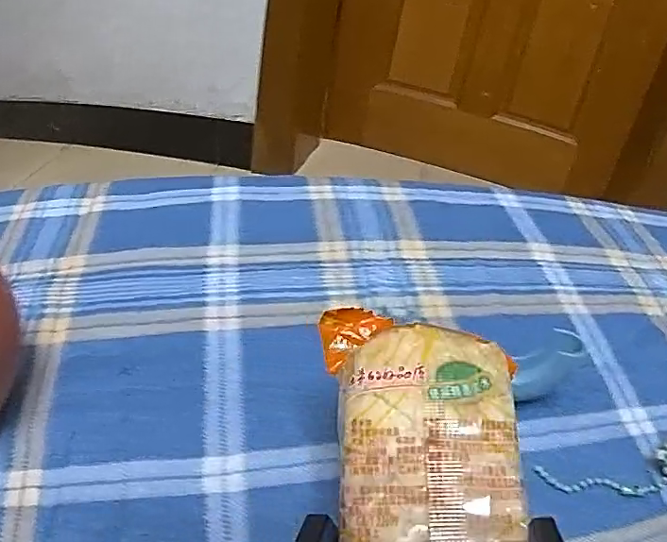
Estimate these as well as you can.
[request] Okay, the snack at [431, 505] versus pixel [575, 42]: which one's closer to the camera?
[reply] The snack at [431, 505] is nearer the lens.
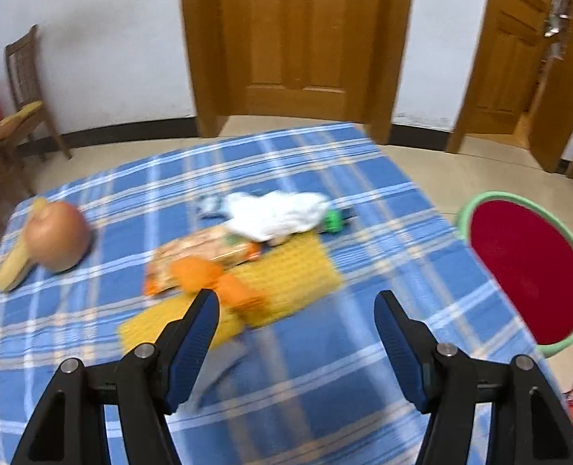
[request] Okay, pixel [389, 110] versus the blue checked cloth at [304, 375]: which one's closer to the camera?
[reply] The blue checked cloth at [304, 375] is nearer the lens.
